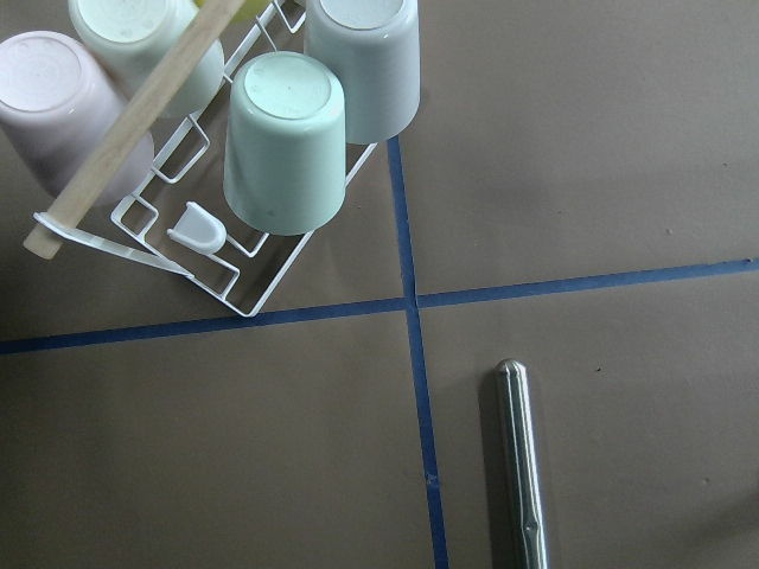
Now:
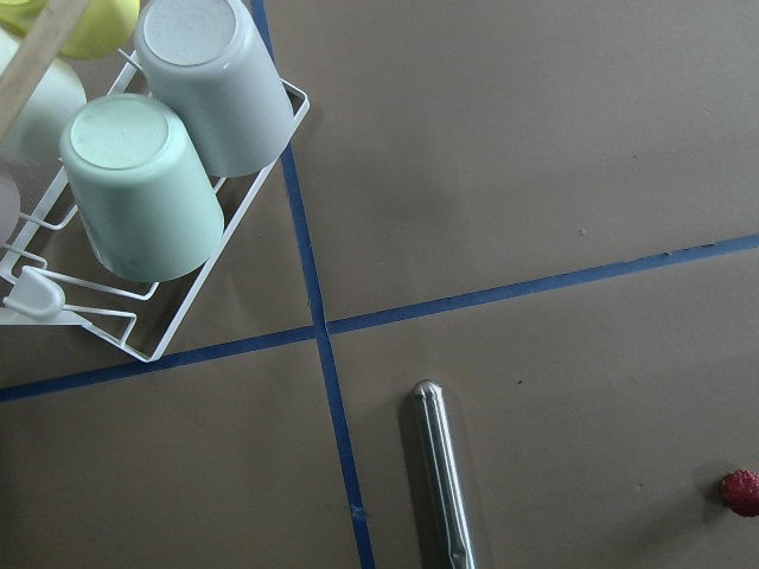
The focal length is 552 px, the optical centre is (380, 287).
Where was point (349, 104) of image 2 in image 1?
[455, 91]
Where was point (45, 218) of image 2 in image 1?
[160, 170]
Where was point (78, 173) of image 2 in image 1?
[250, 119]
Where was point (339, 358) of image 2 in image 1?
[426, 331]
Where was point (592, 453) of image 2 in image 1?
[662, 445]
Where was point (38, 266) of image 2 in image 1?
[150, 213]
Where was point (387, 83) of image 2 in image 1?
[493, 74]
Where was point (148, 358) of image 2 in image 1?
[247, 313]
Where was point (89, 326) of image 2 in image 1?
[192, 277]
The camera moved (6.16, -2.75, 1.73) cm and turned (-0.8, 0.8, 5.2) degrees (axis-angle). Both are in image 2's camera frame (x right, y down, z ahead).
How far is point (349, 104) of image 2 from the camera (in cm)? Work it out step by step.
Match in image 1: (455, 91)
Lens distortion: small
Corrected for the turn = (455, 91) rotated by (0.8, -0.8, -5.2) degrees = (429, 77)
Disparity in x = 429 - 349 = 80 px
Pixels from centre = 429 - 380 = 49 px
Depth = (focal length · move right - pixels from centre · move ahead) / disparity = (552 · 6.16 - 49 · 1.73) / 80 = (3400.32 - 84.77) / 80 = 3315.55 / 80 = 41.4 cm
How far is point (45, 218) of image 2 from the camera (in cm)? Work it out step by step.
Match in image 1: (160, 170)
Lens distortion: small
Corrected for the turn = (160, 170) rotated by (0.8, -0.8, -5.2) degrees = (140, 182)
Disparity in x = 140 - 45 = 95 px
Pixels from centre = 140 - 380 = -240 px
Depth = (focal length · move right - pixels from centre · move ahead) / disparity = (552 · 6.16 - (-240) · 1.73) / 95 = (3400.32 - (-415.2)) / 95 = 3815.52 / 95 = 40.2 cm
